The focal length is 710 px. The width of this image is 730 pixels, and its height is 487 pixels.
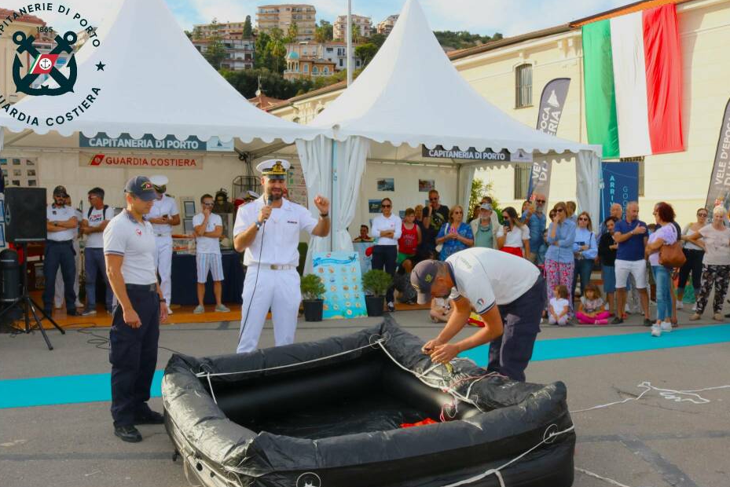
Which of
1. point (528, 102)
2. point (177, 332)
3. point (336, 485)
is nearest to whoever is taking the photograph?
point (336, 485)

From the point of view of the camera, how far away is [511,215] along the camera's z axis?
11.6m

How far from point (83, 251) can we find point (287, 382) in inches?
310

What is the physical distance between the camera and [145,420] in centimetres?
541

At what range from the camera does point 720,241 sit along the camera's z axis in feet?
34.2

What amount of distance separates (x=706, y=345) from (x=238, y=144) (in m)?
8.47

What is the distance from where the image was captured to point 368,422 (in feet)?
17.3

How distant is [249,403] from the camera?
16.9 ft

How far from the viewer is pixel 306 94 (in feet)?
132

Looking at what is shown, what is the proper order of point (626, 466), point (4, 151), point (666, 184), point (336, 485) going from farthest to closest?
point (666, 184) > point (4, 151) > point (626, 466) > point (336, 485)

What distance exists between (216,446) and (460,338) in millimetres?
5994

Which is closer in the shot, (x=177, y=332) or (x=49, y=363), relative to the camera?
(x=49, y=363)

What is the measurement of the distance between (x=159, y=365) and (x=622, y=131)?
19135 mm

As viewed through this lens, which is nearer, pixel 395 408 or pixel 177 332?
pixel 395 408

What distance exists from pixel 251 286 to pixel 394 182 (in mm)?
9264

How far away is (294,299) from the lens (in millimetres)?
6074

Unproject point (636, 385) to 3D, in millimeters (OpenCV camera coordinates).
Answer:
(2604, 1359, 6835)

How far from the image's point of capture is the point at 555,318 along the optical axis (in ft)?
33.8

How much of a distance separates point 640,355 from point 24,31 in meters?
29.4

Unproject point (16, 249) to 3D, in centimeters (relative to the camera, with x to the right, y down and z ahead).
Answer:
(-458, 8, 928)

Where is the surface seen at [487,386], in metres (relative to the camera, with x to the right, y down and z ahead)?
(0.78, 0.91, 4.53)

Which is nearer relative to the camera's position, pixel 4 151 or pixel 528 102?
pixel 4 151

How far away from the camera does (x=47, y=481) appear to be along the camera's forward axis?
431 cm
